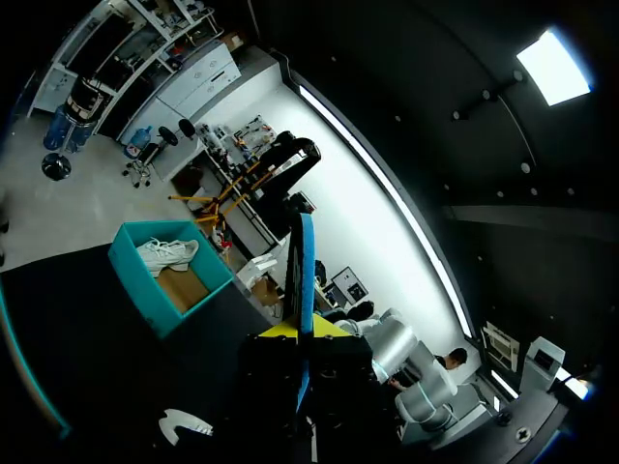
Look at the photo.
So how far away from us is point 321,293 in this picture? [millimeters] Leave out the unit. 2756
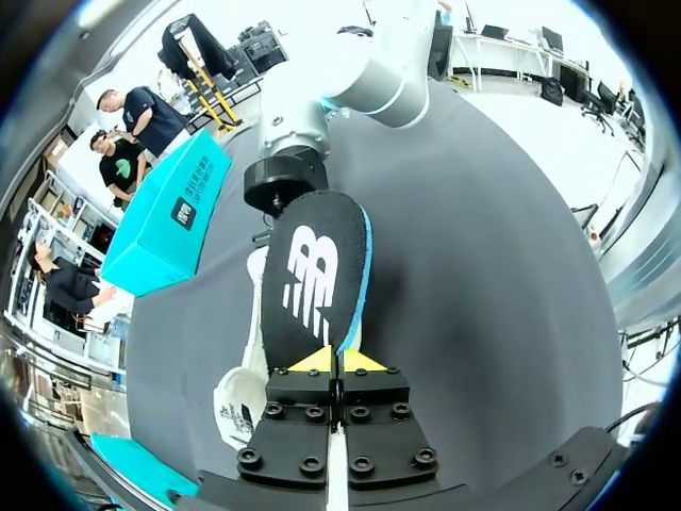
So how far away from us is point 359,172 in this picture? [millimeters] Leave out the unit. 349
